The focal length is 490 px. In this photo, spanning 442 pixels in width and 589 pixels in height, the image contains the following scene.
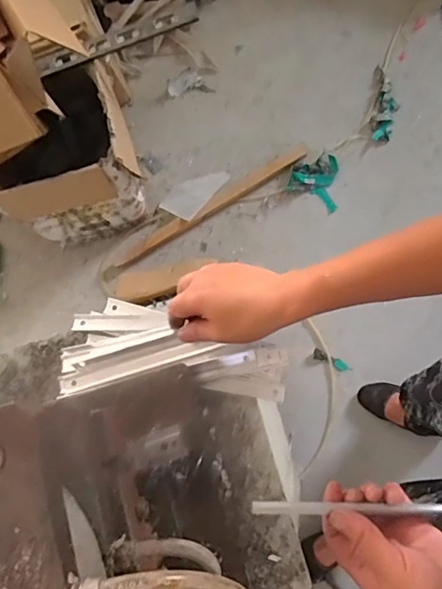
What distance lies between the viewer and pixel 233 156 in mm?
1672

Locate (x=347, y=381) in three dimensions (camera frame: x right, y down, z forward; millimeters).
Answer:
(377, 246, 1372)

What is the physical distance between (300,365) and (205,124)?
862mm

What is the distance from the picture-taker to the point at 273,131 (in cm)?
165.3

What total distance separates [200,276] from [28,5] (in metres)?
0.783

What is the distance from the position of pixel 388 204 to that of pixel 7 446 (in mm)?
1396

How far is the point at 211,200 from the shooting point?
1.542 meters

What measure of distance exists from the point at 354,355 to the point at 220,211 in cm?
60.9

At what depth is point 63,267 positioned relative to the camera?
157.8 cm

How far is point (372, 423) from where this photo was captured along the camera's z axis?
4.321 ft

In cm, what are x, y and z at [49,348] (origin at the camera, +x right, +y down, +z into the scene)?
(-18.8, 5.9, 60.1)

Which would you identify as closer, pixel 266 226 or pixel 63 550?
pixel 63 550

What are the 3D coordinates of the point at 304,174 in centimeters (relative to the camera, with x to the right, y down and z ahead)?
(27.8, -37.9, 150.0)

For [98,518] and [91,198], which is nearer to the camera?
[98,518]

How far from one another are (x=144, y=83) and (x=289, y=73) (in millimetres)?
510

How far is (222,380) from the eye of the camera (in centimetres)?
54.8

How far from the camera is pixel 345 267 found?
0.399 meters

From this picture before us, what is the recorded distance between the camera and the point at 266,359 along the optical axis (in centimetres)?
53.4

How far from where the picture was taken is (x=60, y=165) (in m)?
1.540

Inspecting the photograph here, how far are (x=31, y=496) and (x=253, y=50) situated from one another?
5.376ft

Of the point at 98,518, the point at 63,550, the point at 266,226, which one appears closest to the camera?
the point at 63,550

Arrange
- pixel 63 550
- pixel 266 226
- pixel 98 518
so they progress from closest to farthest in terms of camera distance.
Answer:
pixel 63 550 → pixel 98 518 → pixel 266 226
